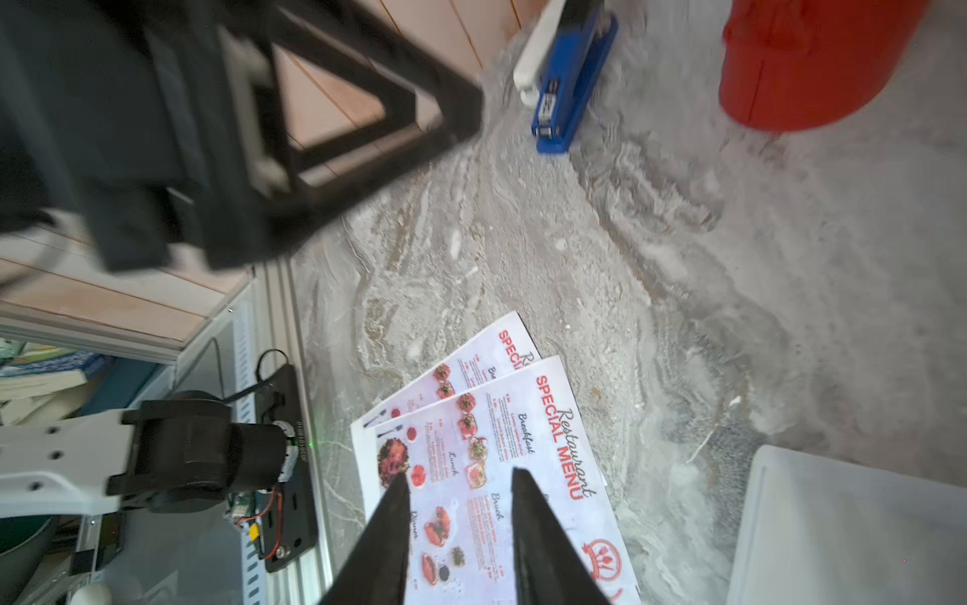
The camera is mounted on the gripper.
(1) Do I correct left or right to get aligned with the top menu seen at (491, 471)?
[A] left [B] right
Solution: B
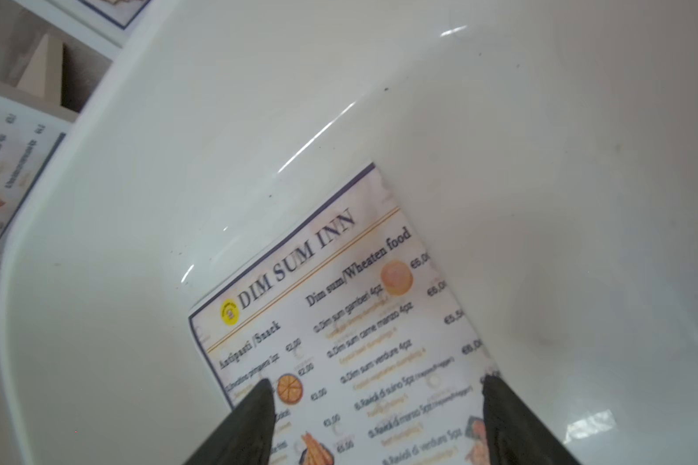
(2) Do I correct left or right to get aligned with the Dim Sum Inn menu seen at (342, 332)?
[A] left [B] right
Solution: A
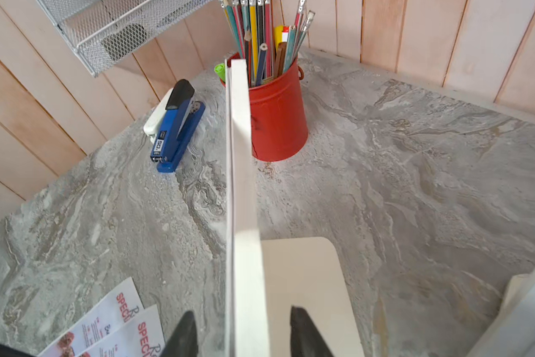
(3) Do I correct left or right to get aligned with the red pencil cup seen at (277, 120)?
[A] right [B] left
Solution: A
